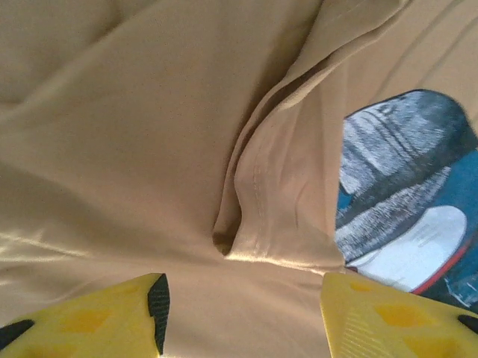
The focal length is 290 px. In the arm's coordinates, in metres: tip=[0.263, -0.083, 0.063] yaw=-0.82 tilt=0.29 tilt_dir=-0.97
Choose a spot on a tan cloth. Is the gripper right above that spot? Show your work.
Tan cloth: pixel (172, 128)
Where the gripper would land: (215, 213)
Gap right in the picture ~ -0.013 m
Gap up in the picture ~ 0.040 m
Picture right, in the arm's axes = (cos(yaw), sin(yaw)) = (cos(-0.82), sin(-0.82)) = (0.682, -0.731)
Picture up, in the arm's axes = (-sin(yaw), cos(yaw)) = (0.731, 0.682)
Move = gap right * picture right + gap up * picture up = -0.013 * (0.682, -0.731) + 0.040 * (0.731, 0.682) = (0.020, 0.037) m
Goal = tip + move = (0.263, -0.083) + (0.020, 0.037) = (0.283, -0.046) m
Distance to move = sqrt(0.020**2 + 0.037**2) = 0.042 m
Lined up (within 0.02 m)? 0.042 >= 0.02, so no
